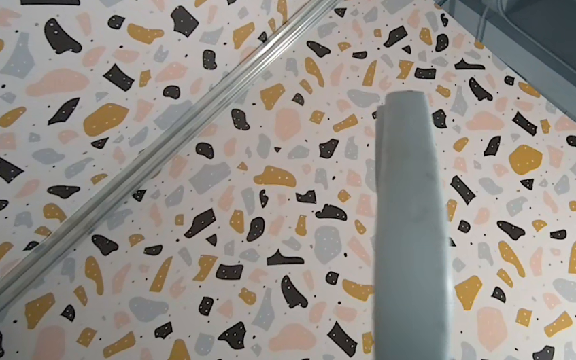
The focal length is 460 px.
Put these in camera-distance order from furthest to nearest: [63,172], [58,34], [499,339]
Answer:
[63,172]
[499,339]
[58,34]

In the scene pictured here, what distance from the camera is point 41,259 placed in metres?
0.896

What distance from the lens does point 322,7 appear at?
0.916 meters

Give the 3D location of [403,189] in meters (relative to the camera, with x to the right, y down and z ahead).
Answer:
(0.019, 0.002, 0.072)

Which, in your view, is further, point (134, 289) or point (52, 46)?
point (134, 289)

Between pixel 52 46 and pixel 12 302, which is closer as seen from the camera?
pixel 52 46

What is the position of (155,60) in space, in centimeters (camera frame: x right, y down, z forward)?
(-19.8, -18.0, 78.6)

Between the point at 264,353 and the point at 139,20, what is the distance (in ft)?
1.682

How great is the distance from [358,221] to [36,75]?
504 millimetres

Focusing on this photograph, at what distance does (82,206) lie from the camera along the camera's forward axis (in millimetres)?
900

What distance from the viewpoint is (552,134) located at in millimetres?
790

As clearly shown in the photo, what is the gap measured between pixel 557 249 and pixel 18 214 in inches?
34.04

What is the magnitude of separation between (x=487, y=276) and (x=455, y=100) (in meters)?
0.319

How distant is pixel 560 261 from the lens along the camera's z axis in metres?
0.720

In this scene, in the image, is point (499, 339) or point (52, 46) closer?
point (52, 46)

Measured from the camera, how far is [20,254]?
884mm

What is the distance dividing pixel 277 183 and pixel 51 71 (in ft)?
1.213

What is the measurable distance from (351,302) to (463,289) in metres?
0.191

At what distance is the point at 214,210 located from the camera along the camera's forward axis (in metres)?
0.883

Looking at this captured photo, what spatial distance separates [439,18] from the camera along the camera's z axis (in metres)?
0.894

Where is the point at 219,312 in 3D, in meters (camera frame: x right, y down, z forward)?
(-0.099, 0.201, 0.830)

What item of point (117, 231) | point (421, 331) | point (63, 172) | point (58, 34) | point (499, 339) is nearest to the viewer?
point (421, 331)

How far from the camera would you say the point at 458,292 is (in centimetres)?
75.0
